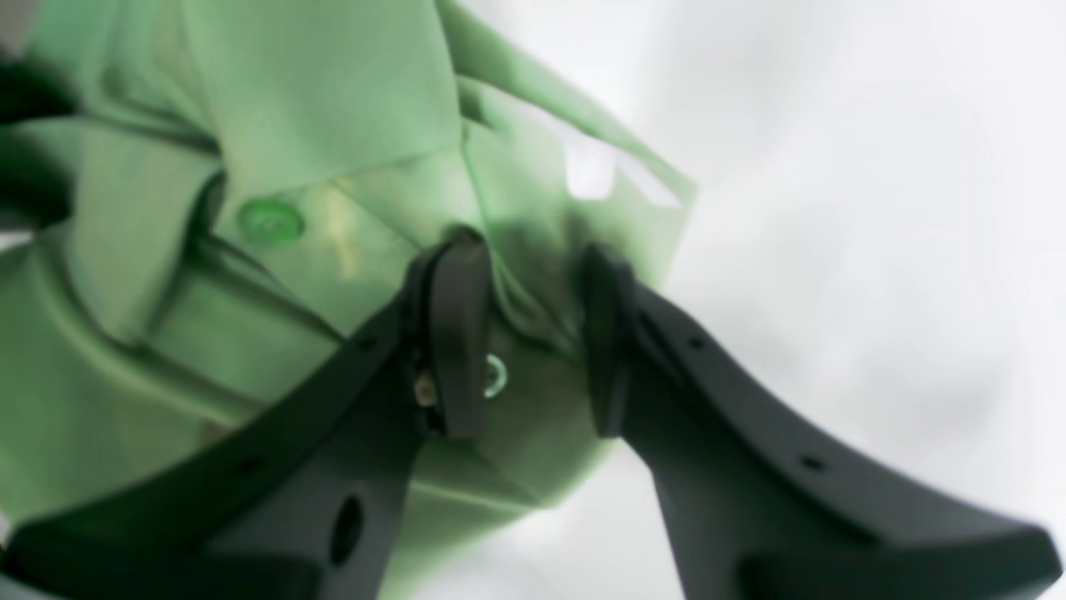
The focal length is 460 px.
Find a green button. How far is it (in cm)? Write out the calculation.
Pixel: (270, 222)
Edge pixels: (239, 221), (304, 221)
Size in pixels = 304 − 239 = 65 px
Physical size ≈ 1.7 cm
Distance from the camera = focal length × physical size / size in pixels = 460 × 1.7 / 65 = 12.0 cm
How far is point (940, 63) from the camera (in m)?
0.121
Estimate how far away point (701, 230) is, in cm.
12.6
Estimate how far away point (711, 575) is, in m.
0.068
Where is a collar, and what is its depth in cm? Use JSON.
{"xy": [333, 124], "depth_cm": 11.4}
